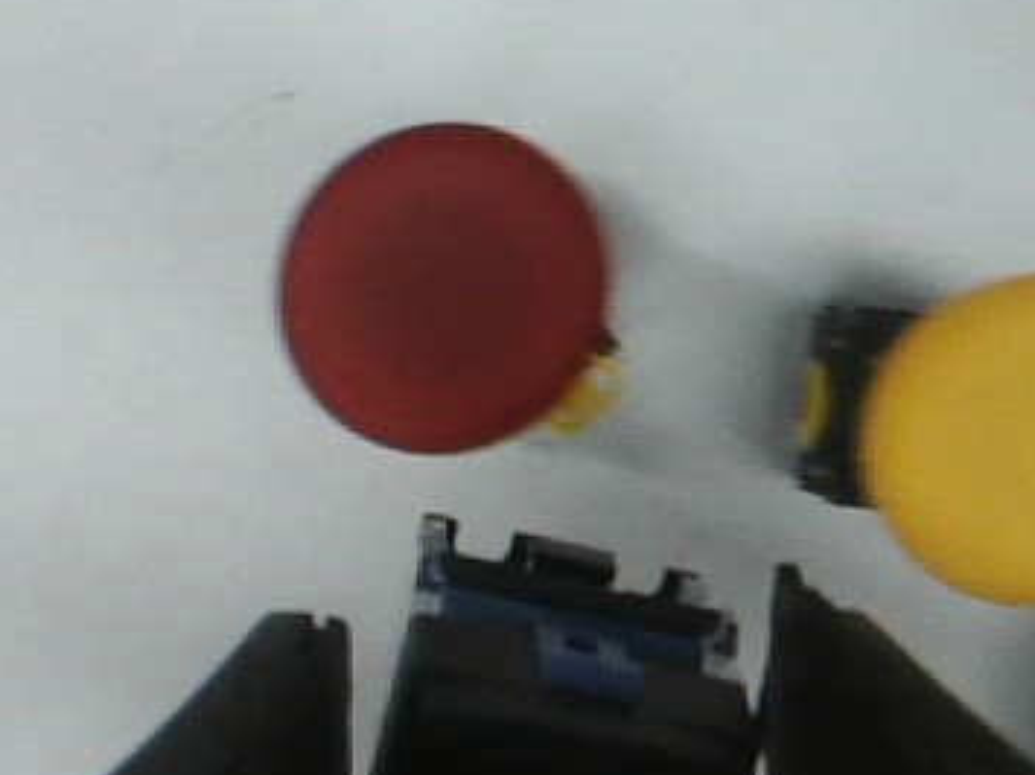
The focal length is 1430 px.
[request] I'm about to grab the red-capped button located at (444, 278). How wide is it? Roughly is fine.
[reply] 4 cm
